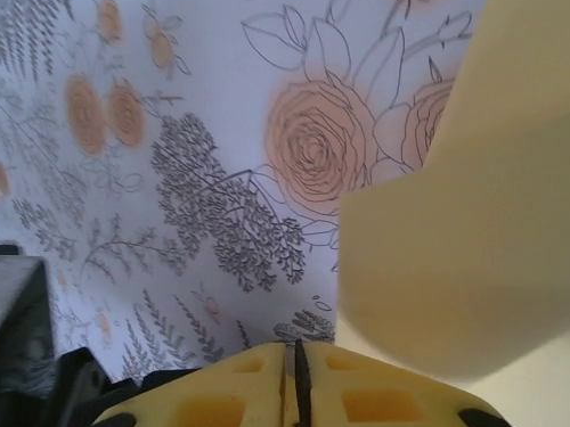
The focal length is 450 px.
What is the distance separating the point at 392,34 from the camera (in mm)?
101

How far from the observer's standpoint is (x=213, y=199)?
16.6 cm

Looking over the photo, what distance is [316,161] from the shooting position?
12.7 centimetres

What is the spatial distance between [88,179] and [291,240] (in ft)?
0.47

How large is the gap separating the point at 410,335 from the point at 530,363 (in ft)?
0.09

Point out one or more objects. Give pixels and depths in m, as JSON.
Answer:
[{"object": "paper", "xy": [537, 204], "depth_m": 0.086}]

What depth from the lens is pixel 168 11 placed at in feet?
0.50

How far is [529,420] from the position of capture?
0.347 ft

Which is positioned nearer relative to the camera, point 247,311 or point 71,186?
point 247,311

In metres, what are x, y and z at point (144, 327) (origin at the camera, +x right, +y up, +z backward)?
(-0.074, -0.060, -0.239)

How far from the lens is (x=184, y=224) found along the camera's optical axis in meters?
0.18

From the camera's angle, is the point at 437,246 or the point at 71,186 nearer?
the point at 437,246

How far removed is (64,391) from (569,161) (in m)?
0.16

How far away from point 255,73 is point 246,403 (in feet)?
0.32

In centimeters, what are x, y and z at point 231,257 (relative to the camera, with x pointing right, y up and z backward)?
(-2.0, -1.7, -16.8)

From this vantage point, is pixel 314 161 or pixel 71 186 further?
pixel 71 186

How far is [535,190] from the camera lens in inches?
3.38

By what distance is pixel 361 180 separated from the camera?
0.389 feet
